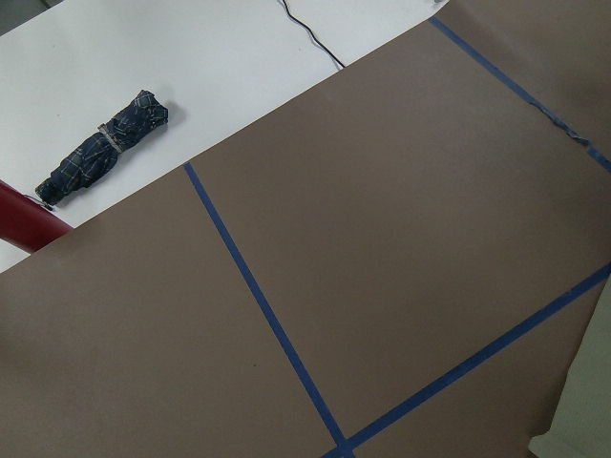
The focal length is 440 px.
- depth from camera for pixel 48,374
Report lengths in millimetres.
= 507
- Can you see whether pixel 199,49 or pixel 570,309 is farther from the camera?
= pixel 199,49
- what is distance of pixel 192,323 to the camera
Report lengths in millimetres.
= 501
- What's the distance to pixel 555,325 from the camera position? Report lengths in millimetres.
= 431
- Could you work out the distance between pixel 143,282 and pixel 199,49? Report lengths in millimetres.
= 513
